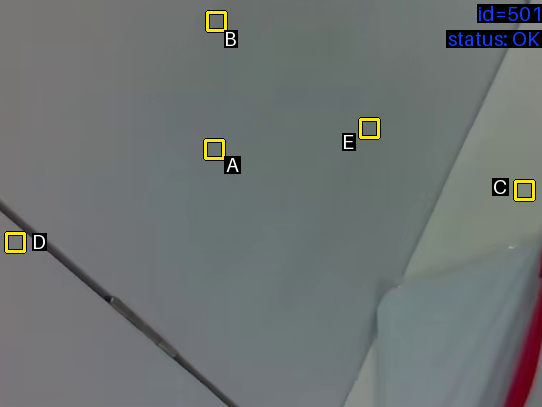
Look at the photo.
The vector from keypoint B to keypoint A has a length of 6.7 centimeters.
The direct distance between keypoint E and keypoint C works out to 9.9 centimeters.
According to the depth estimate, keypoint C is 48.6 centimeters from the camera.
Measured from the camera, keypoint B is 41.3 centimeters away.
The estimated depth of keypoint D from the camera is 33.2 centimeters.
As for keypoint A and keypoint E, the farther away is keypoint E.
